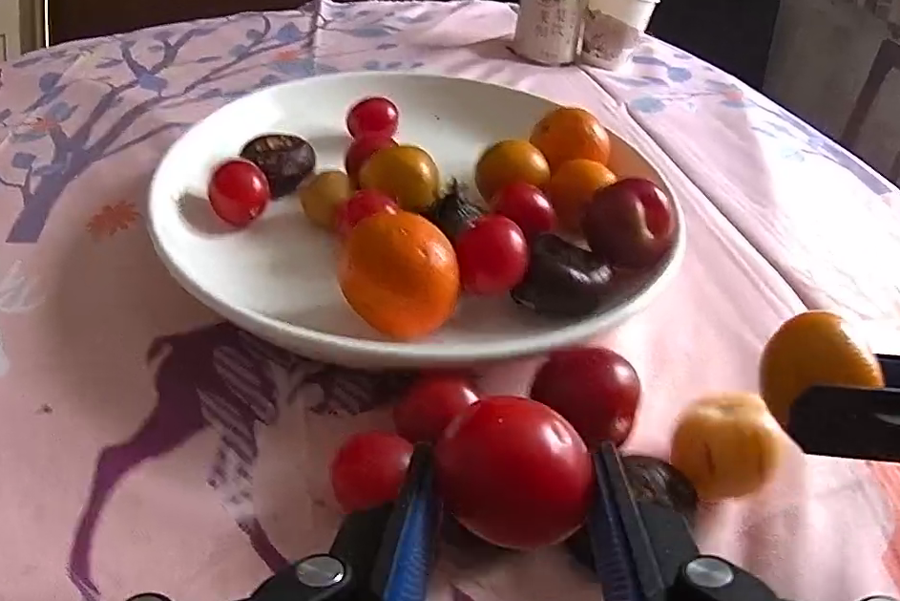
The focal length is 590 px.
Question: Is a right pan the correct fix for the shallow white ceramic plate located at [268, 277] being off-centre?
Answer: no

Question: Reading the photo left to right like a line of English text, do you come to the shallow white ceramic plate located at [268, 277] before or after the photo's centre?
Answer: before

